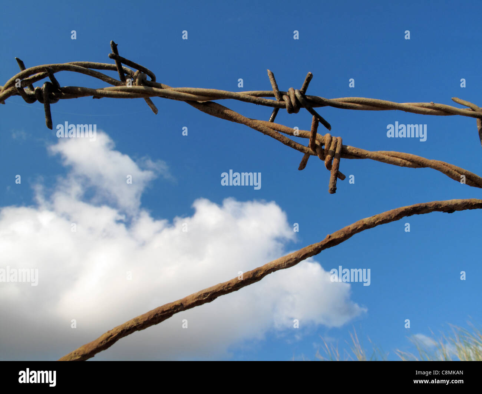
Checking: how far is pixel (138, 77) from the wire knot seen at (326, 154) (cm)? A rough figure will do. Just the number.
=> 10
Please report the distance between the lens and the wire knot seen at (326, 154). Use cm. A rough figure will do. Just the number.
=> 25
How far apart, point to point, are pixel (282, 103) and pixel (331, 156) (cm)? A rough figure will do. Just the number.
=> 4
